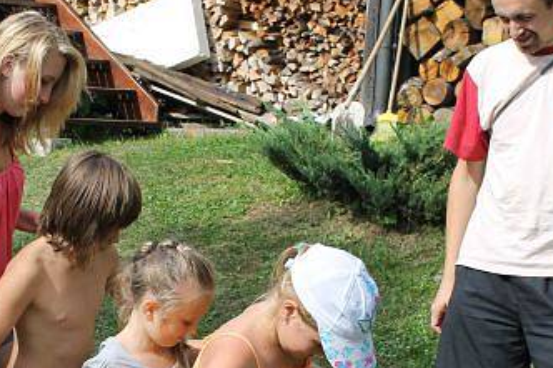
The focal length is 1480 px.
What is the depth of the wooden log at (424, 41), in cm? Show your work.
Opposite edges: (421, 17), (421, 59)
True size ≈ 26.3 cm
Apparent size = 59 - 17 = 42 px
Depth = focal length · true size / apparent size = 1480 · 26.3 / 42 = 926.8 cm
